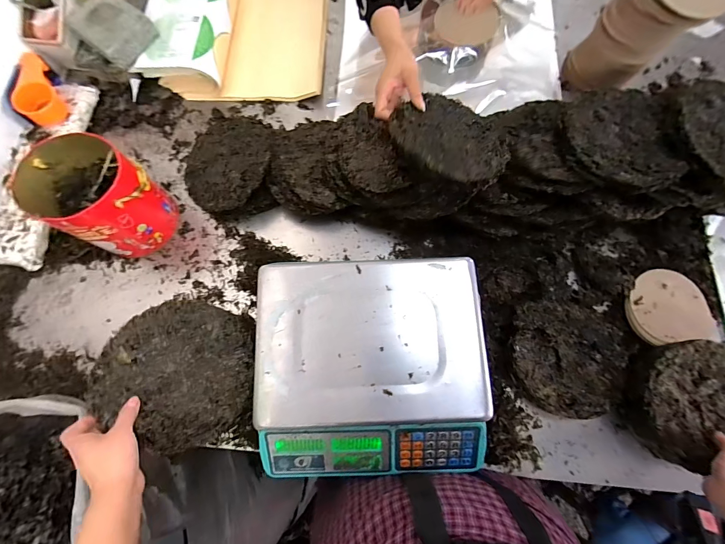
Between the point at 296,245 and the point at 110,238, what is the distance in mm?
332

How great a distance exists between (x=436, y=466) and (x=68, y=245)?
82.5 cm

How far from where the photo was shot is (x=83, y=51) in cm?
75.0

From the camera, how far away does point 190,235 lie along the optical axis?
69.9 cm

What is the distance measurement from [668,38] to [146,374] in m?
1.048

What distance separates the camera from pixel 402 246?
69.3cm

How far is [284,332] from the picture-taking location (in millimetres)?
480

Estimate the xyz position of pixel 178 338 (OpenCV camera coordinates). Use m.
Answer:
(-0.270, 0.098, 0.487)

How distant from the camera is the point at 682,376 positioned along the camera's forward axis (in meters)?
0.541

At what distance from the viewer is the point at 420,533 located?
0.329 m

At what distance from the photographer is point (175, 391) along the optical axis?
463 millimetres

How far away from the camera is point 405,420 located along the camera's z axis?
0.449 m

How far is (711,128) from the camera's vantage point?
0.528m

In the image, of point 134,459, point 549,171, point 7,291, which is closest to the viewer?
point 134,459

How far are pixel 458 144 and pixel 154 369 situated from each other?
56.2 centimetres

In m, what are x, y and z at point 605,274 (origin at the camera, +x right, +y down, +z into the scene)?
(0.471, 0.005, 0.640)

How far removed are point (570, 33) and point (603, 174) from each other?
0.560 metres

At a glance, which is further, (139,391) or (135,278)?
(135,278)

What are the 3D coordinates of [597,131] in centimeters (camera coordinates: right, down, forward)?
(38.9, -23.2, 54.6)

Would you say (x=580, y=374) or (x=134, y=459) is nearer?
(x=134, y=459)

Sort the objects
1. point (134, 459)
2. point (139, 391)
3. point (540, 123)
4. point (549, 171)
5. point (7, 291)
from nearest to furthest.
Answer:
point (134, 459), point (139, 391), point (549, 171), point (540, 123), point (7, 291)

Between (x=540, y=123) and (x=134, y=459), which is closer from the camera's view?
(x=134, y=459)

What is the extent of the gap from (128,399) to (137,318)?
11.3 centimetres
